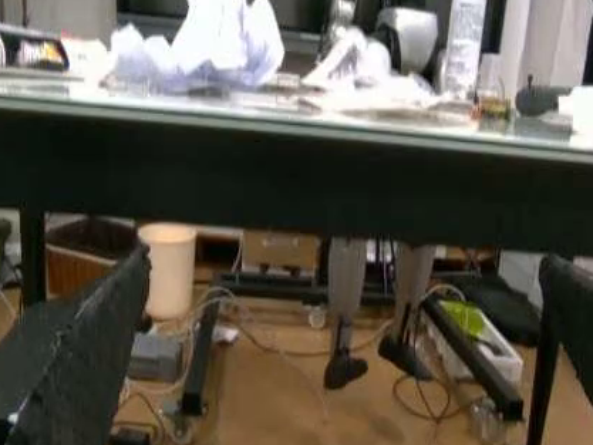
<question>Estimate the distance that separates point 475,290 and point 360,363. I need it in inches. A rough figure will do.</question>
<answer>50 inches.</answer>
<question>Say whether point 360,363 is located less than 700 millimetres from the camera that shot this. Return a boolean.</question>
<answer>False</answer>
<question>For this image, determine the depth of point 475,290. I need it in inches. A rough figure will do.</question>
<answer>90 inches.</answer>
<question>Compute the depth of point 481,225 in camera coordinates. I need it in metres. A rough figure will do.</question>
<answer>0.25 metres.</answer>
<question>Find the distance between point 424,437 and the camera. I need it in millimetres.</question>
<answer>1467 millimetres.</answer>
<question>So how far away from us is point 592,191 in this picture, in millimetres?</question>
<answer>244 millimetres.</answer>
